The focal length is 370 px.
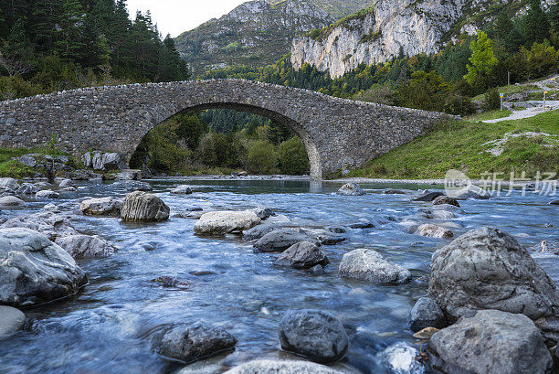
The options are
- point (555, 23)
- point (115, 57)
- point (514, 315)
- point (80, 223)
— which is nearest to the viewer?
point (514, 315)

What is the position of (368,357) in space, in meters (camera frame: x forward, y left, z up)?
(2.46, -0.59, -1.13)

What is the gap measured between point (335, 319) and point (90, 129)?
23400 millimetres

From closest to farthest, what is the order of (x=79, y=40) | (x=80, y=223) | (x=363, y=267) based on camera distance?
(x=363, y=267) → (x=80, y=223) → (x=79, y=40)

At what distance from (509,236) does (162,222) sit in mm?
6184

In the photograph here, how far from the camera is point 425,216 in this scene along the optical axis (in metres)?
8.15

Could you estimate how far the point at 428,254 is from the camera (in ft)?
16.5

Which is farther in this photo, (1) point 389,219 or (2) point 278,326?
(1) point 389,219

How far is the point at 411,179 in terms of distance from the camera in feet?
71.6

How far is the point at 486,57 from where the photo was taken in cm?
5914

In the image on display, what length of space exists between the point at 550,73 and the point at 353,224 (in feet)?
175

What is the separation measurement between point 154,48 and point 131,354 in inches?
2293

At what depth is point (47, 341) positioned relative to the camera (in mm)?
2645

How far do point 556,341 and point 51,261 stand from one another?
4.24 meters

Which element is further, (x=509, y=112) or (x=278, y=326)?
(x=509, y=112)

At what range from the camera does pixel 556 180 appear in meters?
15.3

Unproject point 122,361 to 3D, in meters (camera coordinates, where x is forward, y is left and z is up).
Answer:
(2.41, 1.01, -1.13)

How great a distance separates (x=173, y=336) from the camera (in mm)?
2531

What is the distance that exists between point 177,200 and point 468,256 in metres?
9.87

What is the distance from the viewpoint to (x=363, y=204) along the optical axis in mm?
10923

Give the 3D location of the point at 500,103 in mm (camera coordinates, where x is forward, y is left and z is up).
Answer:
(34020, -20445, 7709)

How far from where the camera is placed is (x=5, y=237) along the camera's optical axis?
11.4 feet
